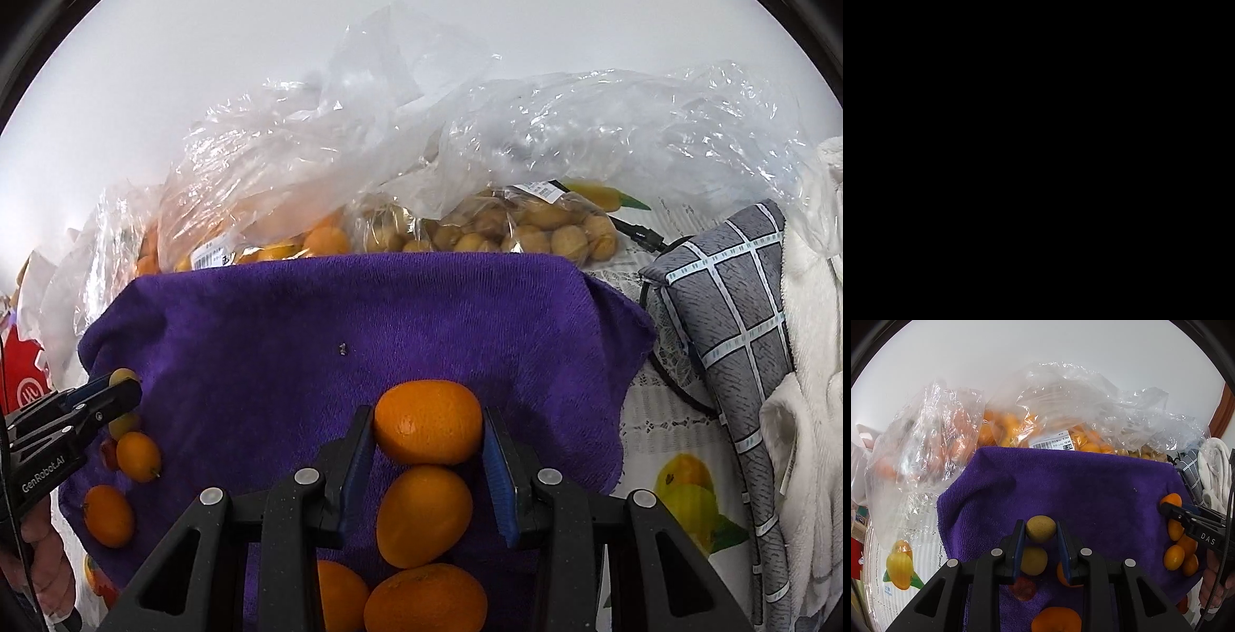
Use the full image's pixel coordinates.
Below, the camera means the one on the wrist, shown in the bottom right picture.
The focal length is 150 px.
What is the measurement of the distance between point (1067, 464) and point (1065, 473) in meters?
0.012

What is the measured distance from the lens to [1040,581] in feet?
0.375

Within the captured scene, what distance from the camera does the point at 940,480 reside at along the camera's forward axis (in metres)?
0.147

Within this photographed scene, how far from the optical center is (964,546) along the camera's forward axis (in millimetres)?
98

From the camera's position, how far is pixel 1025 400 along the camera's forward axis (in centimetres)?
16.1

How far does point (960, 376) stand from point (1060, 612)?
32.8cm

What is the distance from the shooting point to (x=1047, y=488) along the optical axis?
0.172m

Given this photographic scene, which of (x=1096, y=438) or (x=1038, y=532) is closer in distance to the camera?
(x=1038, y=532)

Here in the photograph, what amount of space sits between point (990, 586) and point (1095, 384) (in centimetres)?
24.2

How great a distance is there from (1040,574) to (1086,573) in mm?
68

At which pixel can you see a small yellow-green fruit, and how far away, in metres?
(1040, 528), 0.112 metres

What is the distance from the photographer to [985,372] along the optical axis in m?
0.170

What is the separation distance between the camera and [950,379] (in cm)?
16.7

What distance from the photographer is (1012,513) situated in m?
0.149

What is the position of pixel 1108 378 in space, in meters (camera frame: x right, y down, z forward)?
(0.104, -0.167, 0.163)

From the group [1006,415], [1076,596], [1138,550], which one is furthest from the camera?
[1006,415]

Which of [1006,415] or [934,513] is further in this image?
[1006,415]

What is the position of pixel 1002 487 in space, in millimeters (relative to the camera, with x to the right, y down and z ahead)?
(-40, 1, 152)
